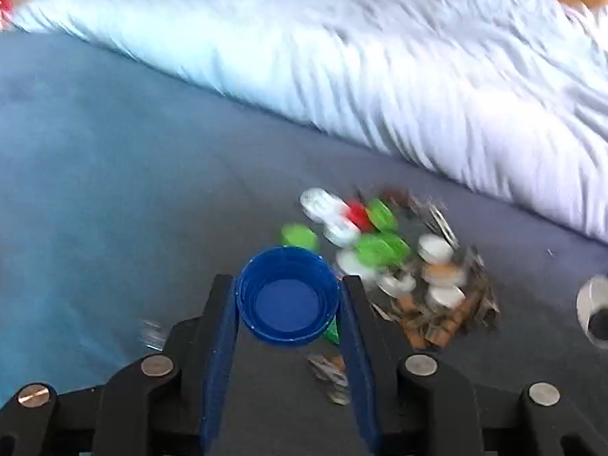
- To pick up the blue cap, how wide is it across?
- 2.8 cm
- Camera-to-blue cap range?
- 11.2 cm
